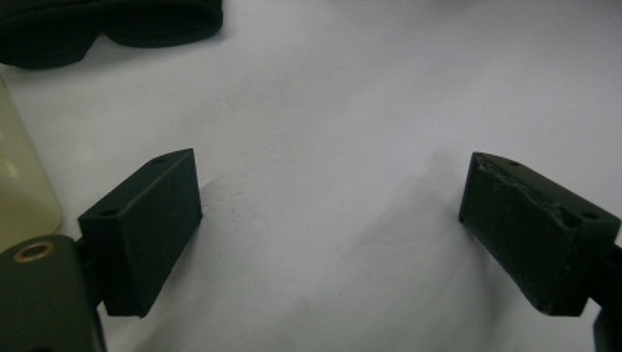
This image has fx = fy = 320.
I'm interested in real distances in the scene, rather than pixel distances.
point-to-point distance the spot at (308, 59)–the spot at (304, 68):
0.5 cm.
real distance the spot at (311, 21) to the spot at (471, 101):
7.6 cm.
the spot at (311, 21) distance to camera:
14.0 cm.
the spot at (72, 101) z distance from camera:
11.8 cm.
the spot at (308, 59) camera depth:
13.1 cm.
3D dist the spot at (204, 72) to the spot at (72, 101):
5.0 cm.
